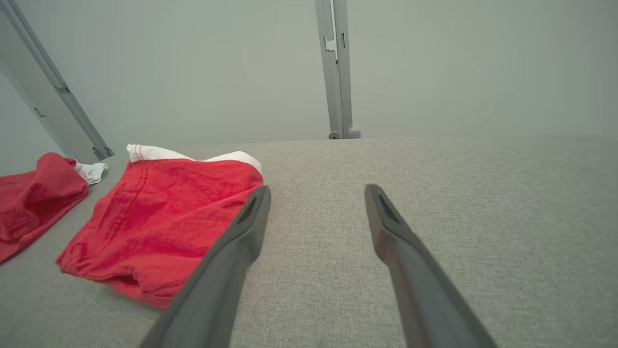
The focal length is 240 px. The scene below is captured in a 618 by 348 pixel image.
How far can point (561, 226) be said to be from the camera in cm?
21.4

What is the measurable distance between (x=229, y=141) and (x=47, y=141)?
643 mm

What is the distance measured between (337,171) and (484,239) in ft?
0.60

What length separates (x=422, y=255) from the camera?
7.1cm

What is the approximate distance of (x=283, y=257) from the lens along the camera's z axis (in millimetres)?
231

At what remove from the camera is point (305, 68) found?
652mm

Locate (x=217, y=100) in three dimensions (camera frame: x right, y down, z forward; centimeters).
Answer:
(-29.7, -23.5, 76.0)

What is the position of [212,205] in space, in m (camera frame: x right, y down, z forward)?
(-0.095, 0.031, 0.232)

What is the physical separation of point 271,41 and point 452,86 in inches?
19.22

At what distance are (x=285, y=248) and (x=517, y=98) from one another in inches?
27.88

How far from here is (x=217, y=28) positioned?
63.4 centimetres

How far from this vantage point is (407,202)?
265mm

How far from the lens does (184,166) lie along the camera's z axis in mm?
258

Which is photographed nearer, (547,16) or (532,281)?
(532,281)

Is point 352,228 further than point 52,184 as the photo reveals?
No

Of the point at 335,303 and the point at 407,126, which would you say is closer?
the point at 335,303

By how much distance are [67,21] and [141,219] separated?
91.1 cm

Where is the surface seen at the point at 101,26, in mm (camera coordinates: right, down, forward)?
(-632, -447, 686)

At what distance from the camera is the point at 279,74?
0.67 meters

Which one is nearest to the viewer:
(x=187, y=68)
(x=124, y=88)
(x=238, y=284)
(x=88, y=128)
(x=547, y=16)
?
(x=238, y=284)

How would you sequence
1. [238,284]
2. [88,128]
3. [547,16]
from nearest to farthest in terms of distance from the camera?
1. [238,284]
2. [547,16]
3. [88,128]

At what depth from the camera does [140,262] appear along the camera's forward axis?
0.19m

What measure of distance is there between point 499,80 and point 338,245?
0.64 metres
